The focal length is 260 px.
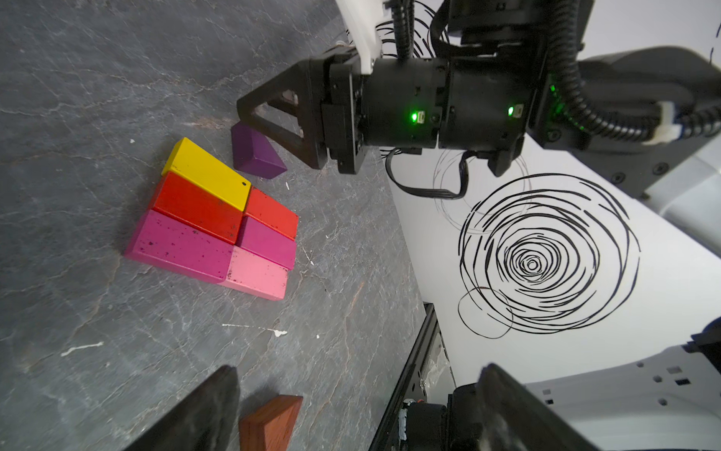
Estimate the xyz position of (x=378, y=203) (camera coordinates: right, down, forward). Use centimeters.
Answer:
(3.5, -4.0, 51.9)

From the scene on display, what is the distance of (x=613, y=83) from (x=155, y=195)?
0.271m

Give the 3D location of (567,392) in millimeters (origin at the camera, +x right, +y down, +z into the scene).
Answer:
(223, 168, 278)

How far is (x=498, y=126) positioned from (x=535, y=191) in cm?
45.3

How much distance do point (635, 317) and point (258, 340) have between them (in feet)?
2.234

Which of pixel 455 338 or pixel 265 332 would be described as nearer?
pixel 265 332

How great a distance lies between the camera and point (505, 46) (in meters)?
0.161

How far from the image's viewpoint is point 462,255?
61.2 cm

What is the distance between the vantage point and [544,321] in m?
0.566

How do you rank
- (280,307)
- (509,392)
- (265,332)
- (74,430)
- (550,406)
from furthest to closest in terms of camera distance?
(550,406)
(280,307)
(265,332)
(74,430)
(509,392)

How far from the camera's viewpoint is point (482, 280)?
604mm

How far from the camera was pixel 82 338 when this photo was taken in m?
0.133

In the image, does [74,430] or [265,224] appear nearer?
[74,430]

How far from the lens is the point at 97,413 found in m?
0.131

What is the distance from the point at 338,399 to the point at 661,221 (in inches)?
24.07

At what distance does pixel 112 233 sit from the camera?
0.506 feet

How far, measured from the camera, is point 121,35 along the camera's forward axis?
185 millimetres
